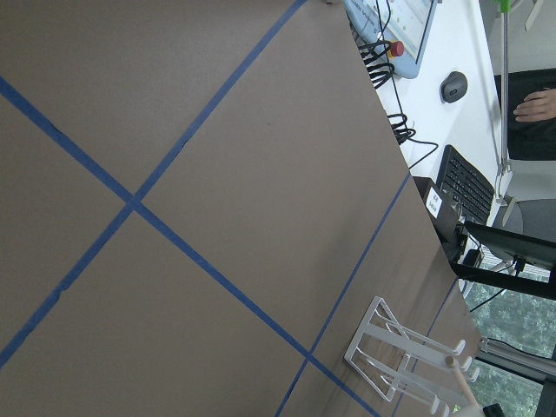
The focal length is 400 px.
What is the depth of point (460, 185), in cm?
120.4
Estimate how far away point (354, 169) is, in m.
0.66
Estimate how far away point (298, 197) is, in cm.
57.2
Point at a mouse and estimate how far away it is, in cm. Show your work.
Position in the image: (454, 86)
Opposite edges: (453, 71), (453, 102)
Apparent span = 102 - 71 = 31 px
Actual span ≈ 8.0 cm
Depth = focal length · actual span / apparent span = 400 · 8.0 / 31 = 103.2 cm
